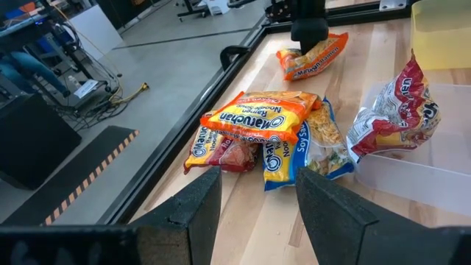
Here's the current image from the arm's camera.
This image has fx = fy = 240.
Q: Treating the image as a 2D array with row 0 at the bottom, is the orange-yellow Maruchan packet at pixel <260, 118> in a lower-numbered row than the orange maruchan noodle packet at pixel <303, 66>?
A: Yes
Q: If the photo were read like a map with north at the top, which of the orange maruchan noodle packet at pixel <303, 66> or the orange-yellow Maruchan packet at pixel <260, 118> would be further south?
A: The orange-yellow Maruchan packet
